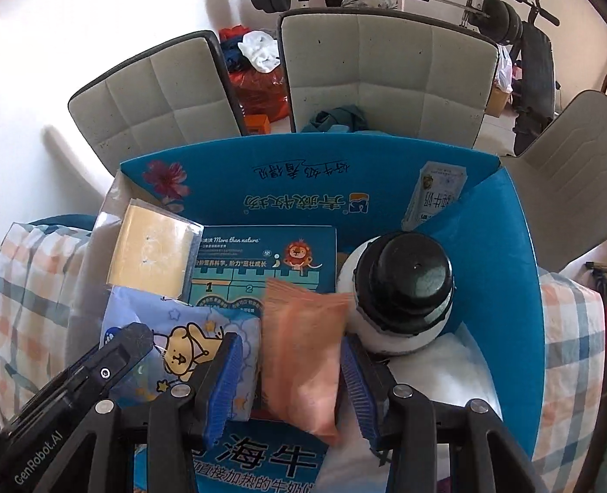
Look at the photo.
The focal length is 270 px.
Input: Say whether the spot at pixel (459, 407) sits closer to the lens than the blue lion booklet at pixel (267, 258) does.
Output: yes
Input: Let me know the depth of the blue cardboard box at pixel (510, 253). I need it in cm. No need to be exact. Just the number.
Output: 14
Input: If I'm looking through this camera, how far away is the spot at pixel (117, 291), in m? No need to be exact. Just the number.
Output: 0.13
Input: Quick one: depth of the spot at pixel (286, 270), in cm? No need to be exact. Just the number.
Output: 20
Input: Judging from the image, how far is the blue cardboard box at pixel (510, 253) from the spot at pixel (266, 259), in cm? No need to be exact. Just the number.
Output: 18
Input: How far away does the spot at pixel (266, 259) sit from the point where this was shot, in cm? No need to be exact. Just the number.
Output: 20
